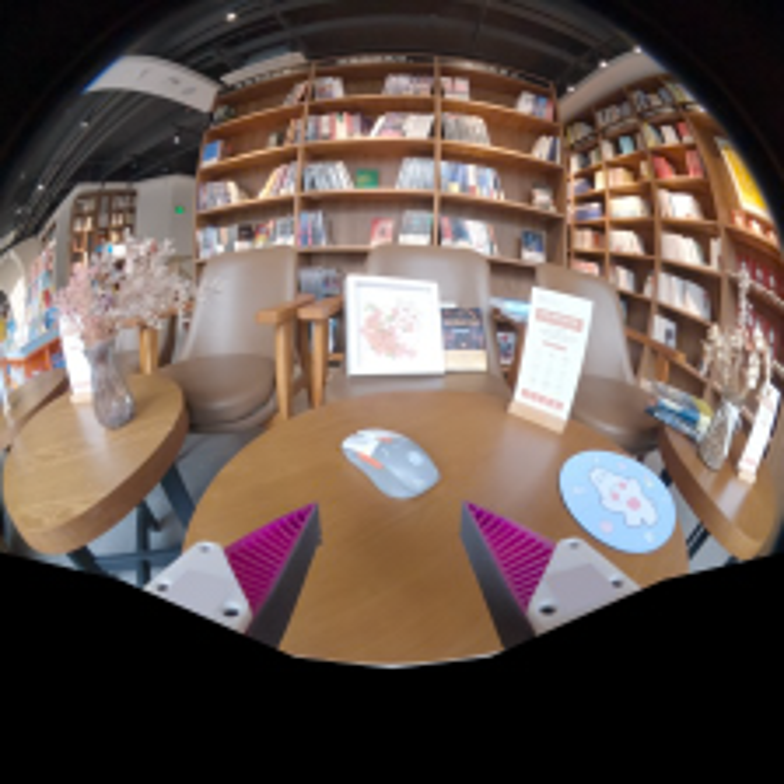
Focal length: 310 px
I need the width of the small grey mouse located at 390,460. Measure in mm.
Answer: 59 millimetres.
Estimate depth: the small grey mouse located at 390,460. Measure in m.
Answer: 0.326 metres.
